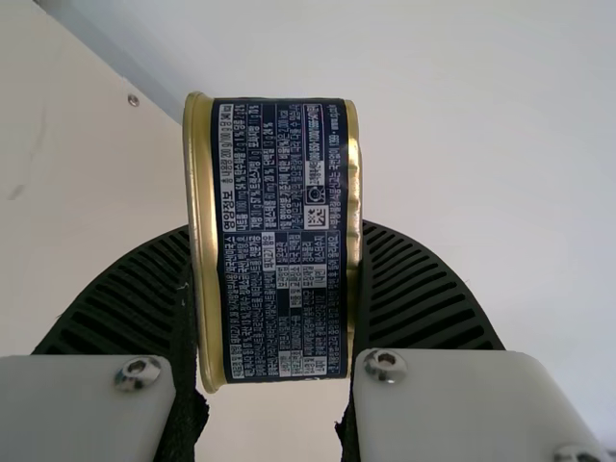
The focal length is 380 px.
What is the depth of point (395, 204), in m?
0.641
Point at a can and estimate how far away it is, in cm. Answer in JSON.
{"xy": [274, 164], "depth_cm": 10.2}
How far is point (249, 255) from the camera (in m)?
0.105
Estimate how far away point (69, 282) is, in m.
0.347
